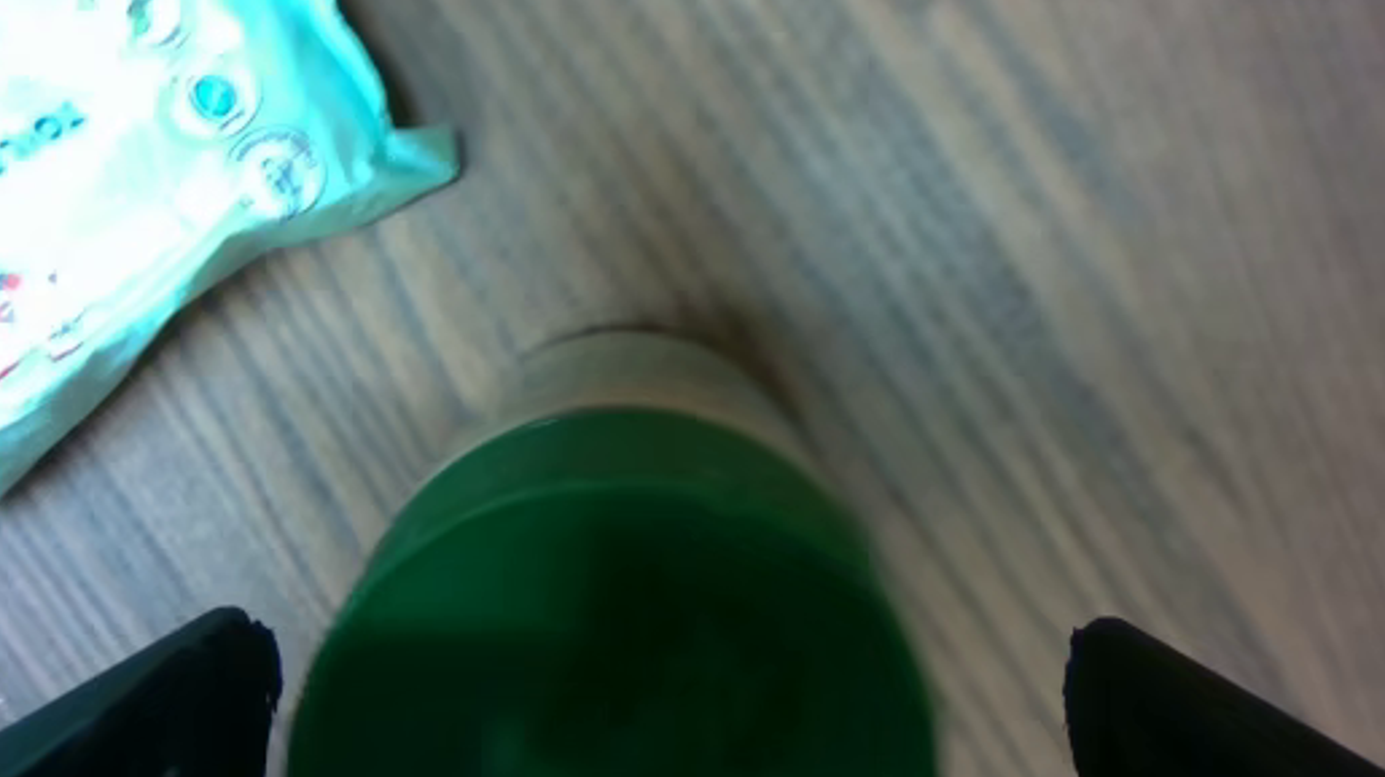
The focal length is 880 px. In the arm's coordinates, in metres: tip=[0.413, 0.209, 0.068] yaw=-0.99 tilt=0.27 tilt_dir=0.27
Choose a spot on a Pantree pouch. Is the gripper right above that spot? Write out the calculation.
Pantree pouch: pixel (114, 127)
Where the gripper would land: (687, 660)
Error right in the picture ≈ -0.082 m
Error up in the picture ≈ 0.060 m
Picture right, in the arm's axes = (cos(yaw), sin(yaw)) = (cos(-0.99), sin(-0.99)) = (0.549, -0.836)
Picture up, in the arm's axes = (-sin(yaw), cos(yaw)) = (0.836, 0.549)
Move = error right · picture right + error up · picture up = -0.082 · (0.549, -0.836) + 0.060 · (0.836, 0.549) = (0.005, 0.101) m
New position = tip + move = (0.413, 0.209) + (0.005, 0.101) = (0.418, 0.310) m
Distance to move = √(0.005² + 0.101²) = 0.101 m
Lined up (within 0.02 m)? 0.101 ≥ 0.02, so no
